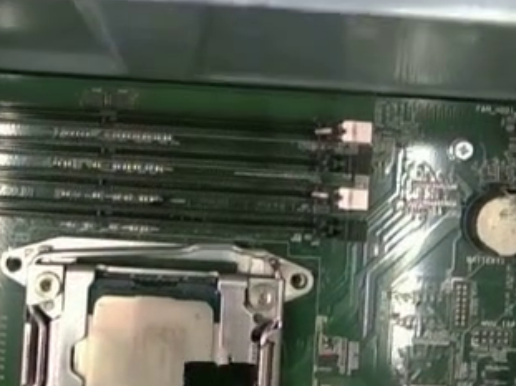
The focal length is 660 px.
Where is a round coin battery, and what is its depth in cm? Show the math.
Location: (503, 221)
Edge pixels: (502, 191), (502, 255)
Span in the image = 255 - 191 = 64 px
Actual span: about 2.1 cm
Depth = focal length * actual span / span in the image = 660 * 2.1 / 64 = 21.7 cm
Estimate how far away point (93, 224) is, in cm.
21.7
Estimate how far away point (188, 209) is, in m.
0.216
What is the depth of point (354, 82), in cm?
19.8
